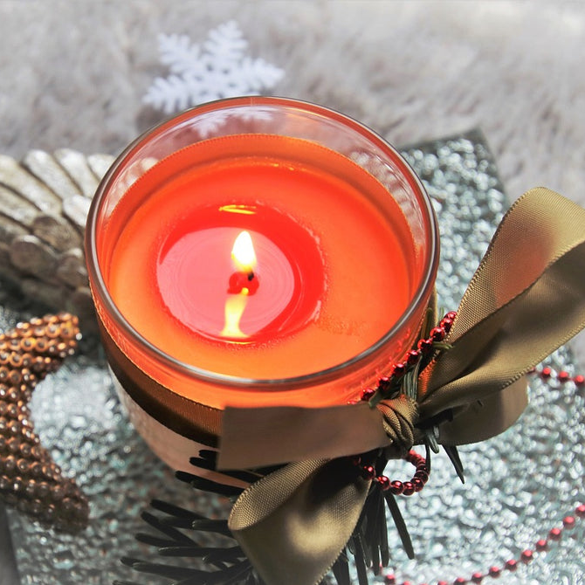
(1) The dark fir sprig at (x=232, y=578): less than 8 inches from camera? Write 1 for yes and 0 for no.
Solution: 0
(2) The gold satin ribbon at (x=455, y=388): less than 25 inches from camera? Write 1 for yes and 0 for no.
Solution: 1
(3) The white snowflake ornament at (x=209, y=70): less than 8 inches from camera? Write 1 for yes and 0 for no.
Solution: 0
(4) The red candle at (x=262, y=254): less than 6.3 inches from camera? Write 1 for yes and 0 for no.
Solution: 0
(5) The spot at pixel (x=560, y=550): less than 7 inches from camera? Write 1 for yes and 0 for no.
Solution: 0
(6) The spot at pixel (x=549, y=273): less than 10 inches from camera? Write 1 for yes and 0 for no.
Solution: 0
